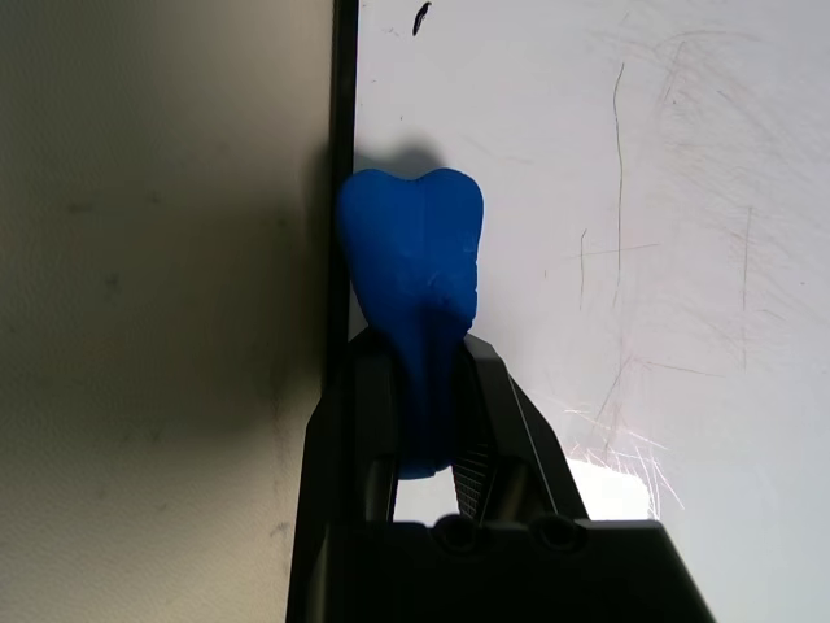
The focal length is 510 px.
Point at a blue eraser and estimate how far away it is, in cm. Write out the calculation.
Location: (415, 279)
Endpoints: (410, 179), (410, 478)
Size in the image = 478 - 179 = 299 px
Physical size: about 6.9 cm
Depth = focal length * physical size / size in the image = 510 * 6.9 / 299 = 11.8 cm
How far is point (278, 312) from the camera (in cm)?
13.5
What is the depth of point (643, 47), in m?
0.140
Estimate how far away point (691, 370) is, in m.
0.155
